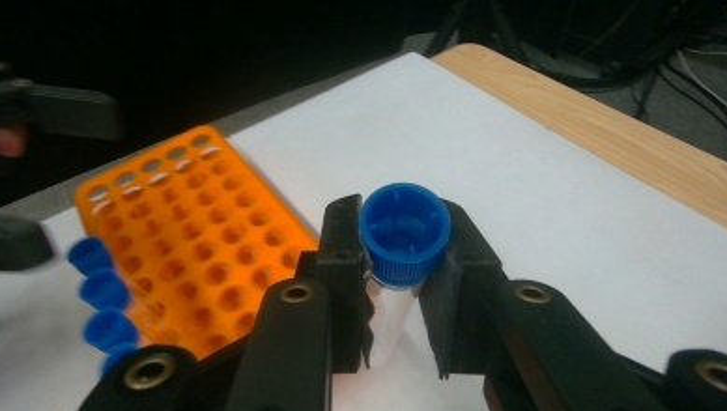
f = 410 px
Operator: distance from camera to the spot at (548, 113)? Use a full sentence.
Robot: The distance from the camera to the spot at (548, 113) is 0.437 m.
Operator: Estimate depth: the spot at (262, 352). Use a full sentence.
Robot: The depth of the spot at (262, 352) is 0.056 m.
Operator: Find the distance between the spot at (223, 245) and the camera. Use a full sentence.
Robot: The spot at (223, 245) lies at roughly 0.268 m from the camera.
